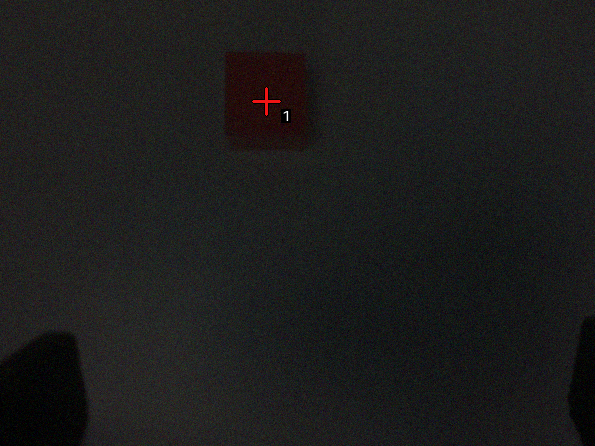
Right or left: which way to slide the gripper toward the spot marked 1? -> Left.
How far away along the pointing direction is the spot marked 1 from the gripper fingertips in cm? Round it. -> 17cm.
